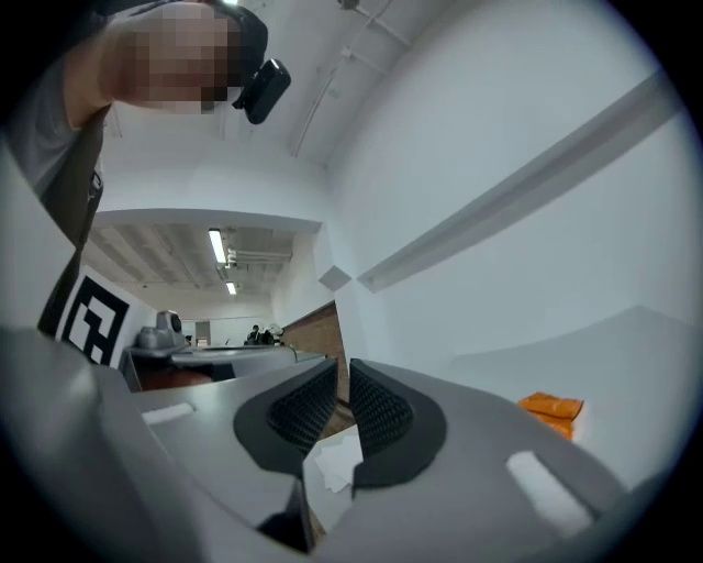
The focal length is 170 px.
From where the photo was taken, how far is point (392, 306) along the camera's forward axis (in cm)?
132.0

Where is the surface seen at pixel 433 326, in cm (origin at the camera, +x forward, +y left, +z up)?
(101.3, -56.7, -33.1)

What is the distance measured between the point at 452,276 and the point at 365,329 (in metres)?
0.781

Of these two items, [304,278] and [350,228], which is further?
[304,278]

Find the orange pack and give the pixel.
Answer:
[553, 408]

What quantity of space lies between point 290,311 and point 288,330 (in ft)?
3.338

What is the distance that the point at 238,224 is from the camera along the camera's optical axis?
1.371 m

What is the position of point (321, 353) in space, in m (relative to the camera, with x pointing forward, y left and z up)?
(2.548, 0.454, -1.263)

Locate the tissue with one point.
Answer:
(335, 462)

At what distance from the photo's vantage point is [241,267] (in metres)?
3.505

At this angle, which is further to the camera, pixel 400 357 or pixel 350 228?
pixel 350 228

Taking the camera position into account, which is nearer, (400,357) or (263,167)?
(400,357)

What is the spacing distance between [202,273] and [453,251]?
6206 millimetres

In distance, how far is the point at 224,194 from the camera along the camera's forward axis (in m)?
1.186

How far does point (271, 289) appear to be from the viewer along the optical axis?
5.862 m

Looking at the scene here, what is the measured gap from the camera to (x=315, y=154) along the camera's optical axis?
1810mm

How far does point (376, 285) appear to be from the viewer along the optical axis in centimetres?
148.3

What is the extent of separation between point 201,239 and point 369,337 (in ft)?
13.195

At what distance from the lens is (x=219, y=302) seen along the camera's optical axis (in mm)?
4843
